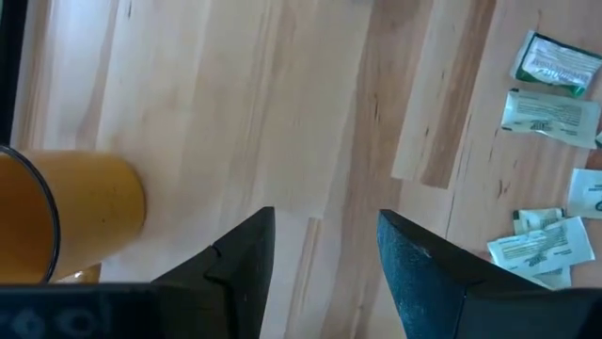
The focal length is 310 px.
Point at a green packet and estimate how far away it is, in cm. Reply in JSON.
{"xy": [555, 64], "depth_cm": 21.8}
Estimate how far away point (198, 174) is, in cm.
27.3
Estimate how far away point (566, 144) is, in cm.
22.2
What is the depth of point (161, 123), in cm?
27.6
